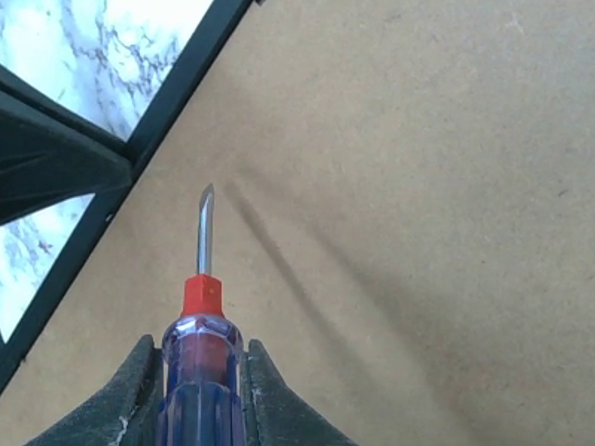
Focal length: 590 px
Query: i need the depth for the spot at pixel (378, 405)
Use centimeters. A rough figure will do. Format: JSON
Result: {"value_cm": 20}
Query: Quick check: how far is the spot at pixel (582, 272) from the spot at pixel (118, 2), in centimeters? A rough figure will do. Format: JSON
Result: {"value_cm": 26}
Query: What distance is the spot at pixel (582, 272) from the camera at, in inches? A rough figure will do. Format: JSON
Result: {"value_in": 7}
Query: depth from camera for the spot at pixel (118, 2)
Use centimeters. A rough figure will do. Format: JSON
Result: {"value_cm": 31}
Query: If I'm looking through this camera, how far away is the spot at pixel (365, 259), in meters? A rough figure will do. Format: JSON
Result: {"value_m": 0.20}
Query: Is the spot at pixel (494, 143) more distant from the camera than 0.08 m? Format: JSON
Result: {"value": true}
